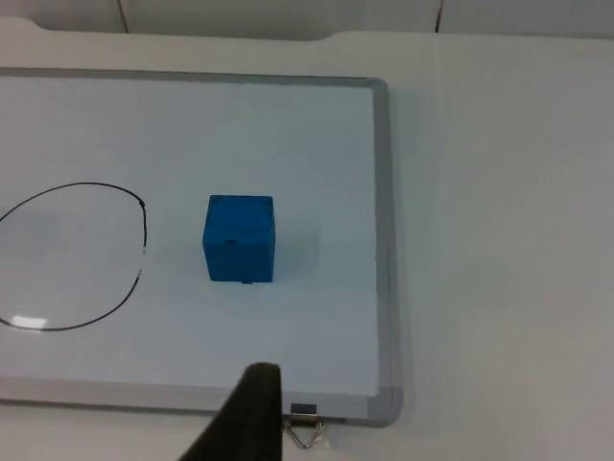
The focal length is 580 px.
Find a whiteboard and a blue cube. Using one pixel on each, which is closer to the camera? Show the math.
Whiteboard: at (383, 241), depth ≈ 49.3 cm
Blue cube: at (241, 239), depth ≈ 42.5 cm
Comparison: 42.5 < 49.3
Answer: blue cube
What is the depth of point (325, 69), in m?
0.667
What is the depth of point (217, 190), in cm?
53.3
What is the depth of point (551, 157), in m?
0.566
